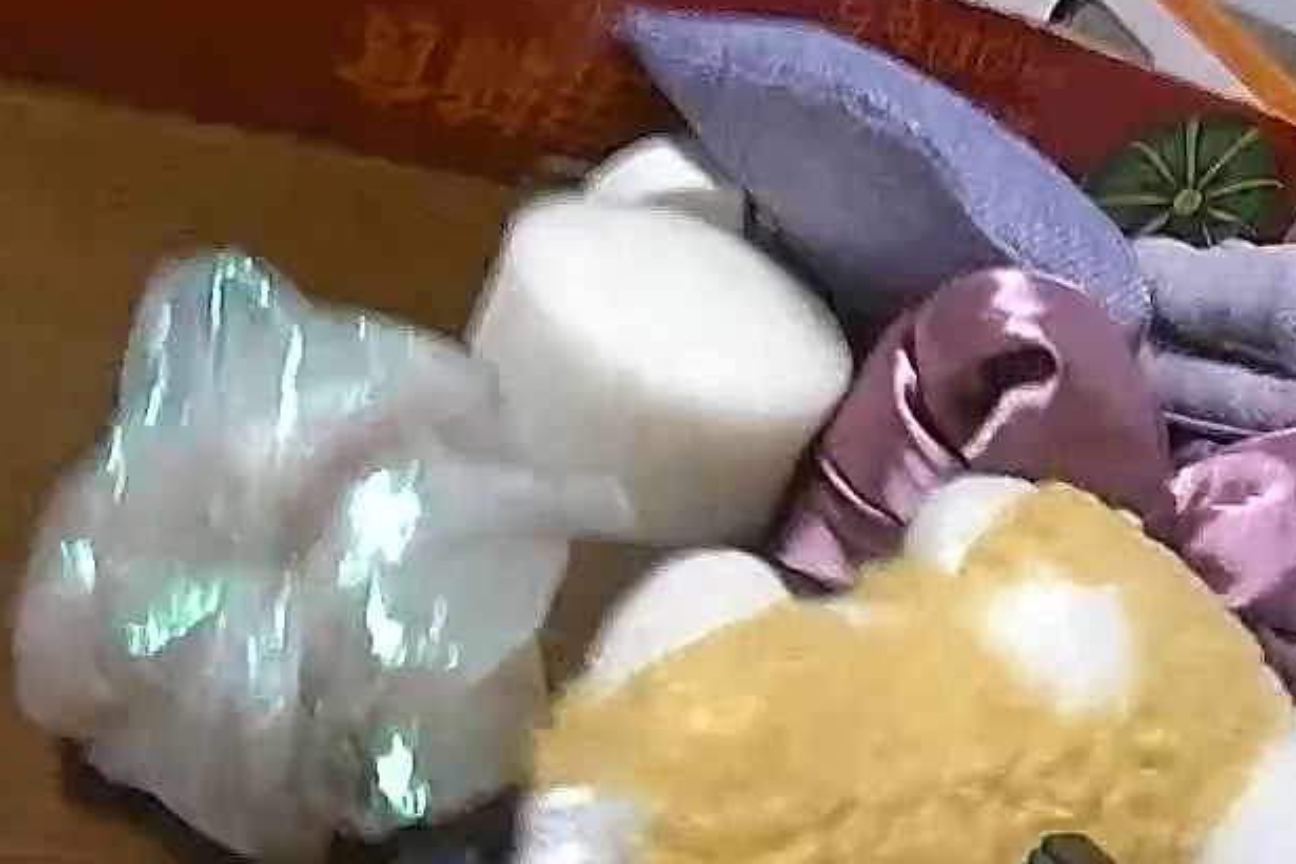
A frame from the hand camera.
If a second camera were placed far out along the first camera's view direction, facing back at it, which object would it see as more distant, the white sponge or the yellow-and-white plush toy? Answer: the yellow-and-white plush toy
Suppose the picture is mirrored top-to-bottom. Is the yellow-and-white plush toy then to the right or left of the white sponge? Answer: right
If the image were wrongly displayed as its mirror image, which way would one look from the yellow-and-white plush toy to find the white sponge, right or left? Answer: right
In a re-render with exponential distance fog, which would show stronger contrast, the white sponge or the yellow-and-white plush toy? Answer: the yellow-and-white plush toy
